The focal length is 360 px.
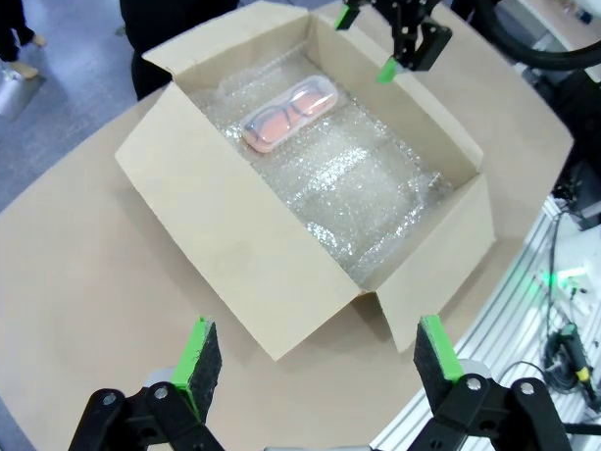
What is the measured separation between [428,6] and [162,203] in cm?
37.2

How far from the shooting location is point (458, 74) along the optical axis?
65.3 cm

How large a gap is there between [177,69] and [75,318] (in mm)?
350

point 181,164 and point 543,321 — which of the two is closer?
point 181,164

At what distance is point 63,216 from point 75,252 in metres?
0.058

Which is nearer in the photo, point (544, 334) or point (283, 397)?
point (283, 397)

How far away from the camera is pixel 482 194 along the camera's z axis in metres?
0.454

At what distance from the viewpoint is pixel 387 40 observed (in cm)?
64.2

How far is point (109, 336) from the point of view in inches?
15.27

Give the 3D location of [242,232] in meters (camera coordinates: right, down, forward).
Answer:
(-0.064, 0.008, 0.388)

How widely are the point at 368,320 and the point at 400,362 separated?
0.077 meters

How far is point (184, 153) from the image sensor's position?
402 millimetres

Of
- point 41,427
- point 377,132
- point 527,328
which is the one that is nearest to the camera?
point 41,427

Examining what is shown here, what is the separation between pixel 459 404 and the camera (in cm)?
8.4

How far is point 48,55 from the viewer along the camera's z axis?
1.466m

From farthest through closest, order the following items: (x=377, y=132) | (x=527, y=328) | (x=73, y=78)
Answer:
(x=73, y=78)
(x=527, y=328)
(x=377, y=132)

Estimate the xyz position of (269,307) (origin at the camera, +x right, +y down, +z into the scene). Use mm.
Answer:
(-35, 90, 384)

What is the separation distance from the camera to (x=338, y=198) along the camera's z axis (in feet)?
1.626

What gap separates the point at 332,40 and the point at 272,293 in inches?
15.53

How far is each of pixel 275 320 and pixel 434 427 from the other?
31.7 centimetres

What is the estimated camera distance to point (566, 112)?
151.2 centimetres

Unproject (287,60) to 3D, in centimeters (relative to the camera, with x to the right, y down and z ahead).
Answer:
(-2.1, -27.0, 54.0)

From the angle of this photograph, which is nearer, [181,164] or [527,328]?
[181,164]
